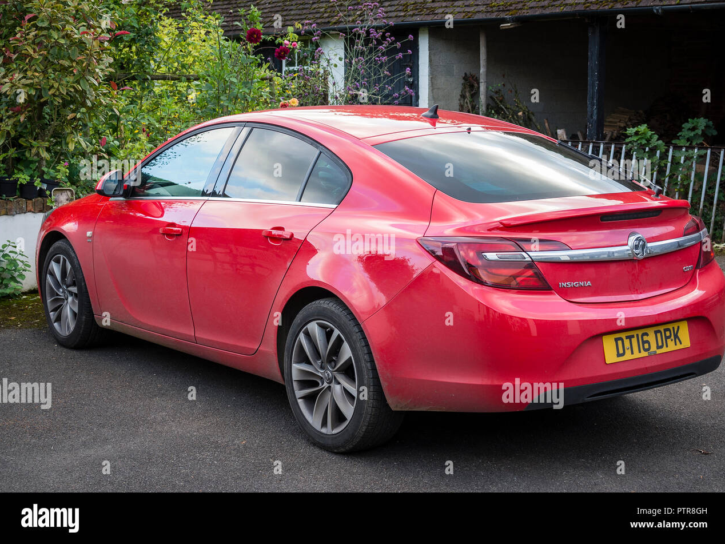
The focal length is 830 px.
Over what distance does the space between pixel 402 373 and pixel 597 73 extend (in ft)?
33.5

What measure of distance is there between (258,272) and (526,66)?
1297 centimetres

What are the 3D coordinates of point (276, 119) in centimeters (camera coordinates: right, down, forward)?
(-46, -81, 444)

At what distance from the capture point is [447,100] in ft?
49.5

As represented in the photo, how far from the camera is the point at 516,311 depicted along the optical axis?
3.19 m

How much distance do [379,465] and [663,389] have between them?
197cm

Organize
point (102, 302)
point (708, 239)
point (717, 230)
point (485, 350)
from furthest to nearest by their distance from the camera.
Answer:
point (717, 230)
point (102, 302)
point (708, 239)
point (485, 350)

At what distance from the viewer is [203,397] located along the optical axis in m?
4.71

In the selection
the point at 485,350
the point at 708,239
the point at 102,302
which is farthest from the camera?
the point at 102,302

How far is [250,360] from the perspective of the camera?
428 centimetres

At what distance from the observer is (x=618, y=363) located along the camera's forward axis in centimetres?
334

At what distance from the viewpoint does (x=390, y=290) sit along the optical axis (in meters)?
3.44

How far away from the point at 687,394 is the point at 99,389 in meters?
3.36

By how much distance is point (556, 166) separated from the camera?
399 centimetres

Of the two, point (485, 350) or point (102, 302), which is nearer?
point (485, 350)

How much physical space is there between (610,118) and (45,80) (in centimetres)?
1137

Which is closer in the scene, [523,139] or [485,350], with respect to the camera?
[485,350]

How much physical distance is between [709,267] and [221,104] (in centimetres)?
626

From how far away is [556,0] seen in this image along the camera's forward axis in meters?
12.7

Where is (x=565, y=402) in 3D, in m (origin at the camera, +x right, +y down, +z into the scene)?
(0.80, 0.52, 3.27)

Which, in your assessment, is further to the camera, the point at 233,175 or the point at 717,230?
the point at 717,230

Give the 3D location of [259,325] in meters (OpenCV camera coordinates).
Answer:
(-0.52, 0.27, 4.14)

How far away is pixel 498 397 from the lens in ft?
10.8
